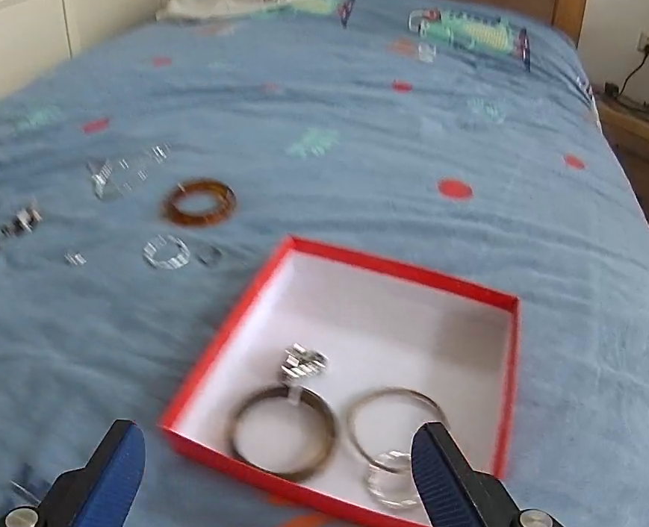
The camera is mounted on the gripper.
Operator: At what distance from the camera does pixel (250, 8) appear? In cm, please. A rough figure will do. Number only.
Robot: 134
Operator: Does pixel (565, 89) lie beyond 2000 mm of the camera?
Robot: Nope.
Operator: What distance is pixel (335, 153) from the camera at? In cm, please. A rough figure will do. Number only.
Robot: 61
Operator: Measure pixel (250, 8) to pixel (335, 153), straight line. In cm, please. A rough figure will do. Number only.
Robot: 104
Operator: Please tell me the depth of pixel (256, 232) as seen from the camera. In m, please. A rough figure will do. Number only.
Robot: 0.46
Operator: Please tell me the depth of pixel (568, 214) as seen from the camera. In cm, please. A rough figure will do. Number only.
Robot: 55
